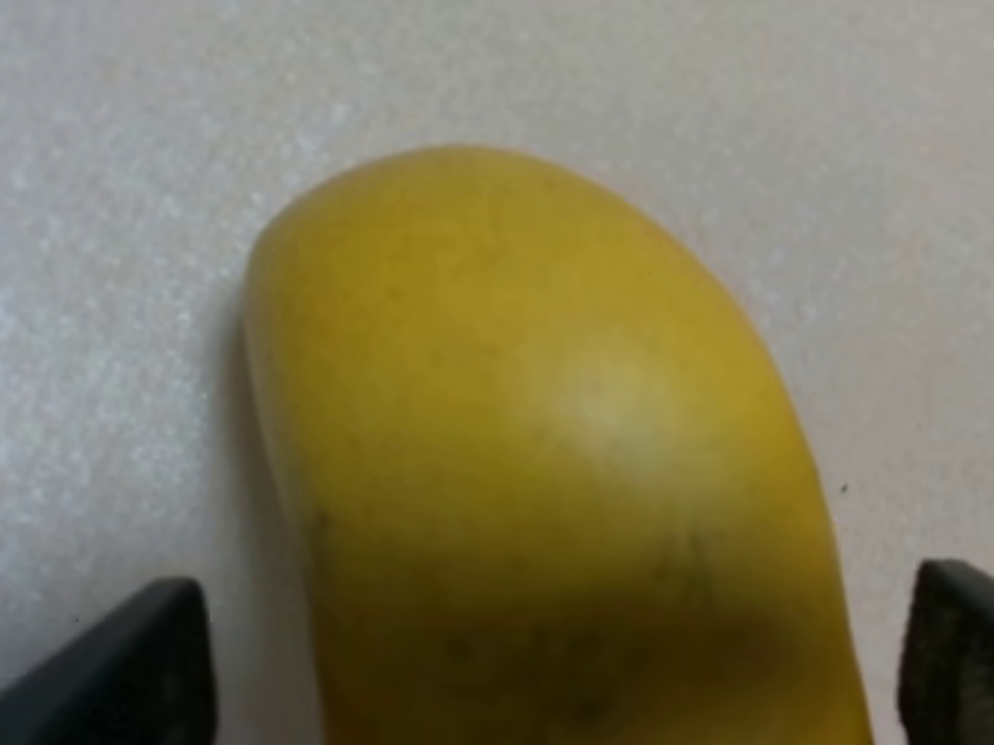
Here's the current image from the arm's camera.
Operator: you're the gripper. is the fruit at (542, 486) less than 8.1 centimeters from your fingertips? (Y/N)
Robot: Y
